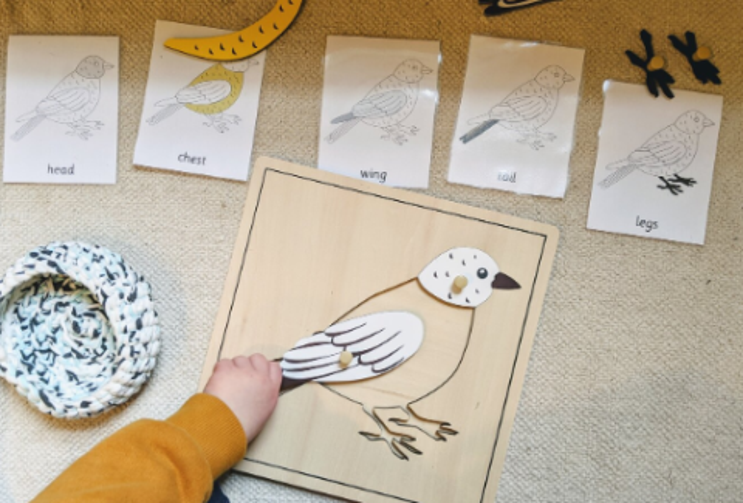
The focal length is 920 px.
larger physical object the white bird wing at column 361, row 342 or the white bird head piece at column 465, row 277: the white bird wing
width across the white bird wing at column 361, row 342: 2 inches
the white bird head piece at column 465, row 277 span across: 2 inches
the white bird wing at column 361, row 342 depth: 28 inches
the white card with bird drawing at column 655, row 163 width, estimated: 4 inches
